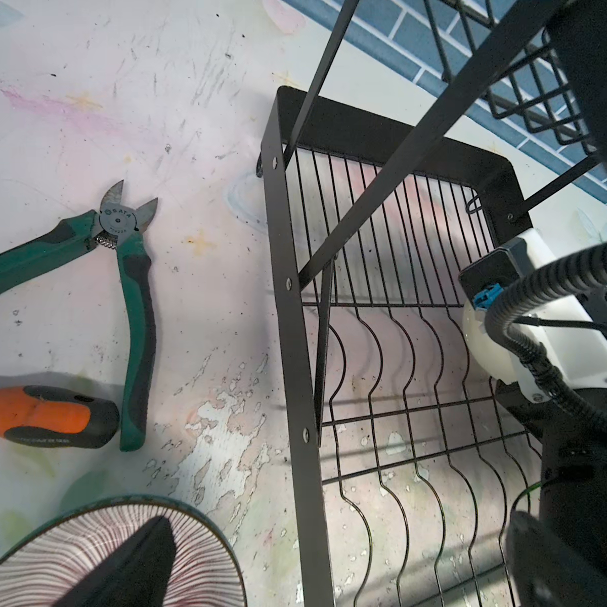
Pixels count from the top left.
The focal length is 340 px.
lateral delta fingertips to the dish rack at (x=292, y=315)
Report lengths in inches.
left by 1.1 inches

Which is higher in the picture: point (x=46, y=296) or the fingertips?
point (x=46, y=296)

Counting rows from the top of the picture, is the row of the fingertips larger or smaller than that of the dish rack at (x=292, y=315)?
larger

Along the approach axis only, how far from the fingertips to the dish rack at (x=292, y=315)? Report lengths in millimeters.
149 millimeters

